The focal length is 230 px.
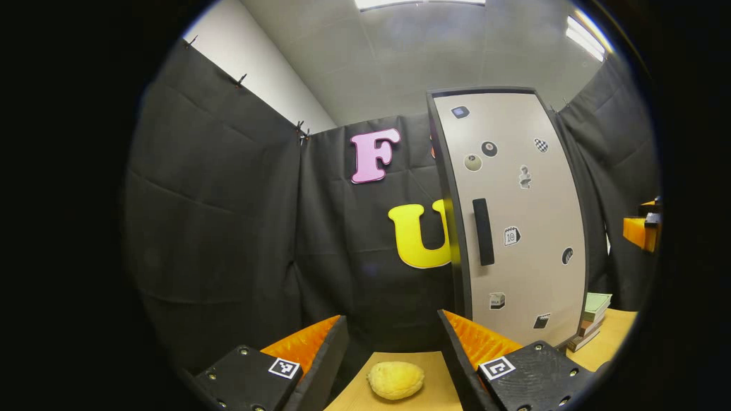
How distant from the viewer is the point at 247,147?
118.6 centimetres

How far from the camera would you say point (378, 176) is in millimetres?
1203

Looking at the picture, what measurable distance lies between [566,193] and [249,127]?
1627 mm

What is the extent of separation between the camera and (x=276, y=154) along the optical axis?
4.597ft

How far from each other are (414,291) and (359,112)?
3.13 m

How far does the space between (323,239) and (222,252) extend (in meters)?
0.56

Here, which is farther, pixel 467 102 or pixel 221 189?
pixel 221 189

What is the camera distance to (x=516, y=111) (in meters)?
0.54

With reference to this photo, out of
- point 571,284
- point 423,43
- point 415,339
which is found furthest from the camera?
point 423,43

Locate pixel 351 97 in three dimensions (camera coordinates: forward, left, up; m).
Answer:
(2.941, 0.245, 1.785)

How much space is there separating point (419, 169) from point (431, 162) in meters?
0.08

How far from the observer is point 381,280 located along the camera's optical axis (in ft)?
3.20

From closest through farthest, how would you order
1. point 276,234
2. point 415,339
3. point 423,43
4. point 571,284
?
1. point 571,284
2. point 415,339
3. point 276,234
4. point 423,43

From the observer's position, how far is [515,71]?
73.76 inches

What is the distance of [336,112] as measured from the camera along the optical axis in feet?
10.74

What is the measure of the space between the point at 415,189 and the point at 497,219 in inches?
24.03

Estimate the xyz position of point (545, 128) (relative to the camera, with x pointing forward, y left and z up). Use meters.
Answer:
(0.513, -0.577, 0.289)

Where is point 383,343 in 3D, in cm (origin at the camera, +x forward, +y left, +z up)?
(88.6, -6.7, -75.3)

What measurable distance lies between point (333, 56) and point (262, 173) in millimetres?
2129

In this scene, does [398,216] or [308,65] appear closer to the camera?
[398,216]

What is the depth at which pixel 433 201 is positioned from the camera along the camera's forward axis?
104.1cm

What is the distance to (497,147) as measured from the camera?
54.0cm

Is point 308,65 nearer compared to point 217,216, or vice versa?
point 217,216
